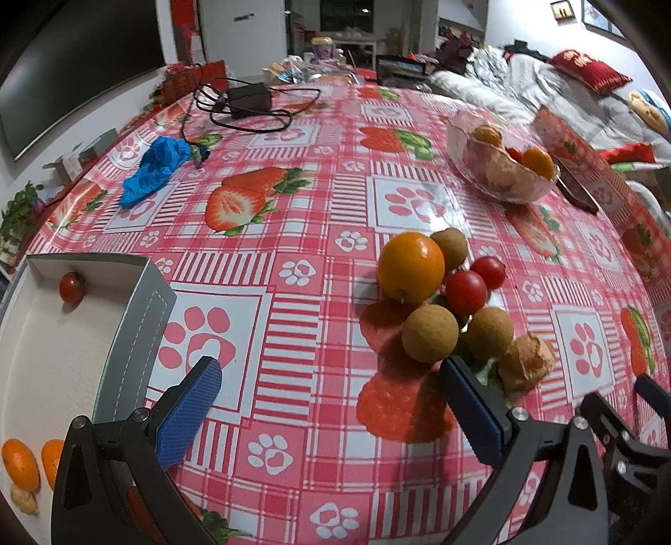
Q1. Is the surface at (222,398) more distant from the camera than 6in? Answer in JSON.
A1. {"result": false}

Q2. Is the surface at (184,461) less than 2.5in away from where the picture was taken? Answer in JSON.
A2. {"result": false}

Q3. I'm wondering how far the surface at (222,398) is from the surface at (378,455). Use inches. Answer in JSON.
A3. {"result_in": 2.9}

Q4. How much is the distance from the surface at (449,356) to the surface at (184,461)? Use inches. Answer in JSON.
A4. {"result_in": 5.1}

Q5. The surface at (449,356) and the surface at (179,201): which is further from the camera? Answer in JSON.
A5. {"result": "surface at (179,201)"}

